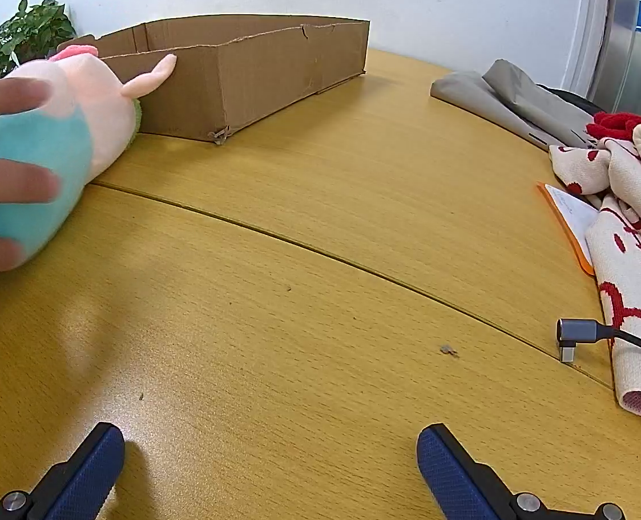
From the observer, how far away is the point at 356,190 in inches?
9.03

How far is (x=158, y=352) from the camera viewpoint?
13.0 centimetres

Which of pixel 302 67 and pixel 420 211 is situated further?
pixel 302 67

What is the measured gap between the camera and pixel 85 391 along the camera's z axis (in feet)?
0.37

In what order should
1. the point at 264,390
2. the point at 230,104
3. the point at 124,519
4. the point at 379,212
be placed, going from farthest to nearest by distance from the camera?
the point at 230,104 → the point at 379,212 → the point at 264,390 → the point at 124,519

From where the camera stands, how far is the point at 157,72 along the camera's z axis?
0.21 meters

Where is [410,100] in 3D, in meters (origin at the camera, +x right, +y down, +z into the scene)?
(0.118, -0.206, 0.408)

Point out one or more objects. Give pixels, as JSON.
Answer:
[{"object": "USB cable plug", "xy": [576, 333]}, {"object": "potted plant", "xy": [8, 45]}]

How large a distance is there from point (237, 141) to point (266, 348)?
19.7 centimetres

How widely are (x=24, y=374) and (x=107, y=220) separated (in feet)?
0.36

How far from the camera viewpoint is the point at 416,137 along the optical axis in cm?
31.6

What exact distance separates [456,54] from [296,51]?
0.65 meters

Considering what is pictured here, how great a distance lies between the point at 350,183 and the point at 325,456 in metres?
0.17

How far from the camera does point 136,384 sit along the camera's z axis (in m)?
0.12

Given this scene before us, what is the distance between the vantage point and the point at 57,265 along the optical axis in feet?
0.53

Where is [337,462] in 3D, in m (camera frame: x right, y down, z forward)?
(0.008, 0.068, 0.106)

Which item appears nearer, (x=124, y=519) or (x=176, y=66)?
(x=124, y=519)

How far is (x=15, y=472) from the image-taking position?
7.9cm
